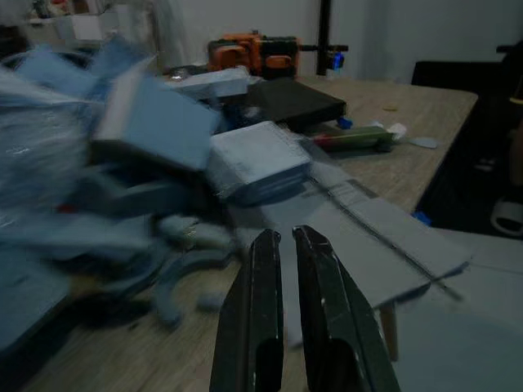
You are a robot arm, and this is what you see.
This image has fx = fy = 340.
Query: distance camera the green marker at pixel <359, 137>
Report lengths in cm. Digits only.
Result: 38.6
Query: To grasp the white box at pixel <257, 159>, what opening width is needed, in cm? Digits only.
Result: 8.4
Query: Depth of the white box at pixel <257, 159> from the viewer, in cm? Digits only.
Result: 27.7
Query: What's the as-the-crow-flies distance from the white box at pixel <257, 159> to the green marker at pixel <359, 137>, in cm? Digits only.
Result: 16.3
